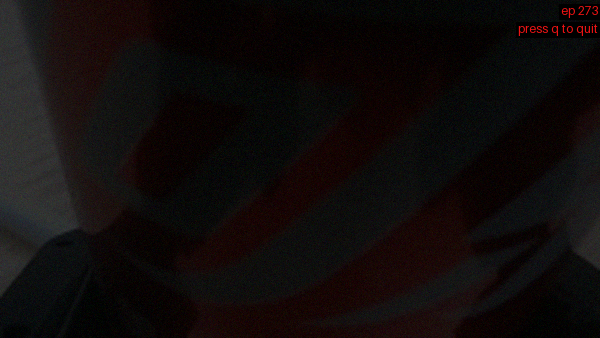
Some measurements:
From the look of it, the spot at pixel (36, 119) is 0.232 m from the camera.
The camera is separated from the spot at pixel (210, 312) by 0.059 m.
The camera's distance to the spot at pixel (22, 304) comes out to 0.074 m.
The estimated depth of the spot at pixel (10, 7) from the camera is 0.283 m.
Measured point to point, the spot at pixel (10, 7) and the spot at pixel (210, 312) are 0.269 m apart.
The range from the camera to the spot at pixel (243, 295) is 0.056 m.
